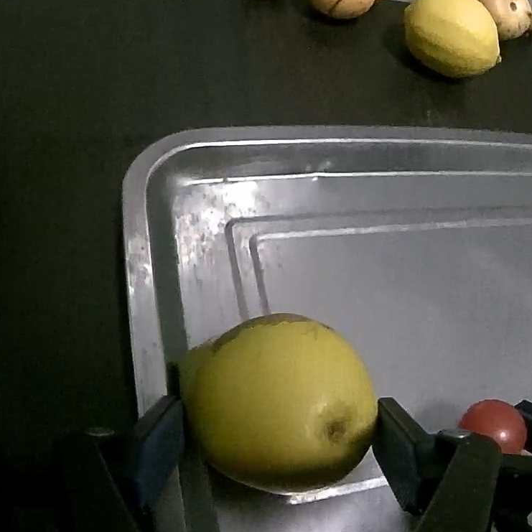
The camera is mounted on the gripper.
Question: Which side of the yellow lemon at x=451, y=31, right or left from the camera's view, is farther from the large yellow-green fruit at x=283, y=400 for a hand to reach in?
Answer: right

Question: To slide the metal tray at x=416, y=253 to the horizontal centre of the photo, which way should it move, left or right?
Answer: left

Question: If this image were mirrored top-to-bottom, would the yellow lemon at x=451, y=31 then be to the right or left of the large yellow-green fruit at x=283, y=400?
Answer: right

Question: Suppose a robot must pull the metal tray at x=416, y=253, not push it, so it lines up with the image centre. Which side of the metal tray at x=416, y=253 should the gripper hold, right or left?
Answer: left

Question: Using a depth slice that isolates whichever of the large yellow-green fruit at x=283, y=400 and the yellow lemon at x=451, y=31 is nearer, would the slice exclude the yellow lemon at x=451, y=31?
Answer: yes

